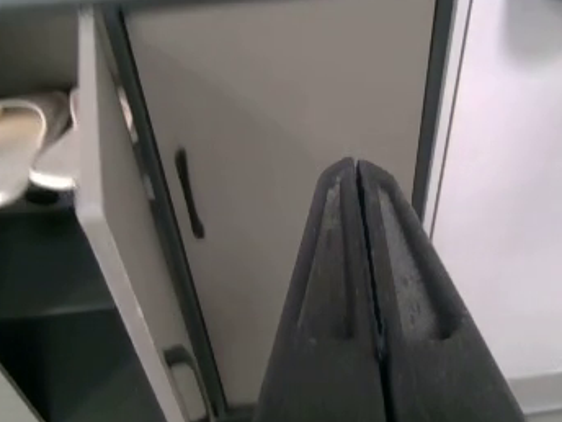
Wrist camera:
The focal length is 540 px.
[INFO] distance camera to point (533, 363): 73.0 centimeters
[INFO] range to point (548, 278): 59.6 centimeters
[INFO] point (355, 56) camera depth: 38.7 centimeters
